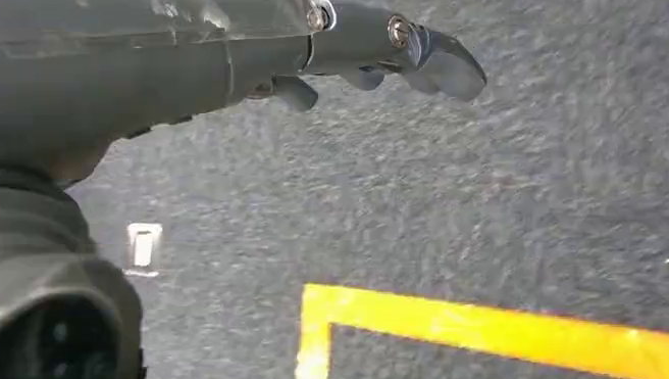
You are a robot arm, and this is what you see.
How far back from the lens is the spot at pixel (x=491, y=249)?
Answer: The spot at pixel (x=491, y=249) sits about 0.585 metres away.
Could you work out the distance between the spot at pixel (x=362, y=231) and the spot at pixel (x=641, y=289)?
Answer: About 0.387 metres, straight-line.
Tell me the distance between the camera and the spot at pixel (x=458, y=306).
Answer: It's 0.598 metres away.
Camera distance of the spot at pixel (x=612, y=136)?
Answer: Depth: 0.527 metres.
